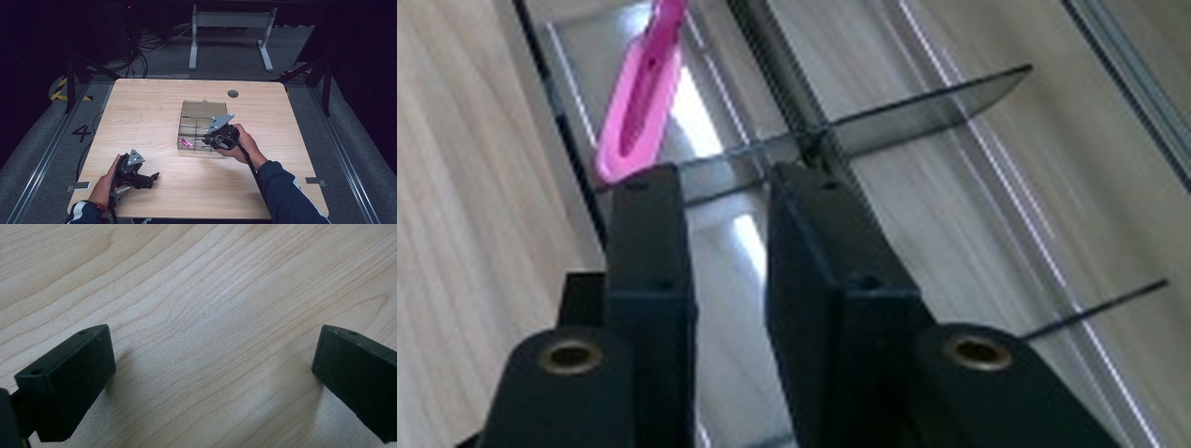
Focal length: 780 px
Is the spot at pixel (470, 112) less than 9.6 centimetres away from where the picture was taken? True or false?

false

What's the depth to the pink hair clip at (646, 84)?

The camera is 19.1 centimetres from the pink hair clip at (646, 84).

Tell me the distance from the camera to the spot at pixel (521, 424).

Approximately 6.0 centimetres.

Tell me the distance from the viewpoint to the spot at pixel (1174, 123).

I'd say 19.0 centimetres.

The spot at pixel (506, 292) further away than the spot at pixel (1049, 133)? True or false?

false

